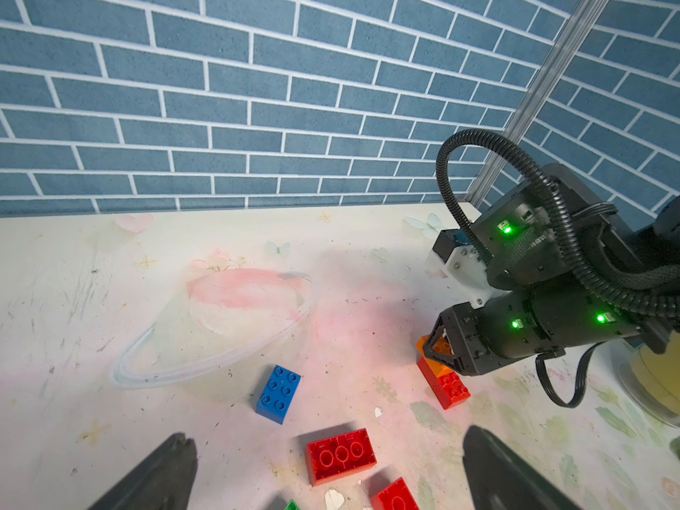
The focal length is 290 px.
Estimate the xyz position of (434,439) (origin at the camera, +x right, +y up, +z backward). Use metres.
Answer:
(0.109, -0.200, -0.322)

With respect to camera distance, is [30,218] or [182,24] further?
[30,218]

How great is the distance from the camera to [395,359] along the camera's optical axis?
385 millimetres

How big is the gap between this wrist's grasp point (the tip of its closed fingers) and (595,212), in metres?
0.195

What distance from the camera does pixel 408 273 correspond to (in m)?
0.521

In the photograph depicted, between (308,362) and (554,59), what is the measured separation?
0.759m

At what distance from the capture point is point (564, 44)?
62.5cm

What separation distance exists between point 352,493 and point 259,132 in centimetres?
49.2

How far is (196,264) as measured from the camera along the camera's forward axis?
16.28 inches

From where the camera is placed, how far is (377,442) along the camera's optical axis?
304mm

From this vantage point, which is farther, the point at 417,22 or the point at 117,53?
the point at 417,22

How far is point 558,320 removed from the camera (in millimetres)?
214

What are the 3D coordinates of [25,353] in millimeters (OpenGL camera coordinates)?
(-326, -95, -276)

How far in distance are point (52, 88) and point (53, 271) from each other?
0.215 m

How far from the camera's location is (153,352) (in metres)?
0.310

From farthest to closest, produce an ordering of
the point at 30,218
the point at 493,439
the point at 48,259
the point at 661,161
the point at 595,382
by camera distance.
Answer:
the point at 661,161 > the point at 595,382 > the point at 30,218 > the point at 48,259 > the point at 493,439

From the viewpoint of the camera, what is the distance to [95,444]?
239mm

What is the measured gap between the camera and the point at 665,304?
16.4 centimetres

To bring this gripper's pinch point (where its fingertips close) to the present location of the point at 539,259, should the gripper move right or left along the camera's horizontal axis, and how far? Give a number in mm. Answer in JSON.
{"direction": "right", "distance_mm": 136}

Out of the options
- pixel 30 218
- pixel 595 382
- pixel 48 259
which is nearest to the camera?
pixel 48 259

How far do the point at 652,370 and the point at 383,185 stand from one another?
53.3 centimetres

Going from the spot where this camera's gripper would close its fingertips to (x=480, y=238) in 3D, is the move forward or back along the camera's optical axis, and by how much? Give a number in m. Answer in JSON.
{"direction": "forward", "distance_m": 0.132}

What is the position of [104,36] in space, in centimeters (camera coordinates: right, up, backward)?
(-28.3, 24.6, -34.9)

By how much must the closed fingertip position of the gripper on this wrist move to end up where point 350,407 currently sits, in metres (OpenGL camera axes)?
(0.015, -0.110, -0.231)

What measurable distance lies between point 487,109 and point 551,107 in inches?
5.35

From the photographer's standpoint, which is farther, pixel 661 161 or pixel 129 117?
pixel 661 161

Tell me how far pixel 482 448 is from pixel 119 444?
31.3cm
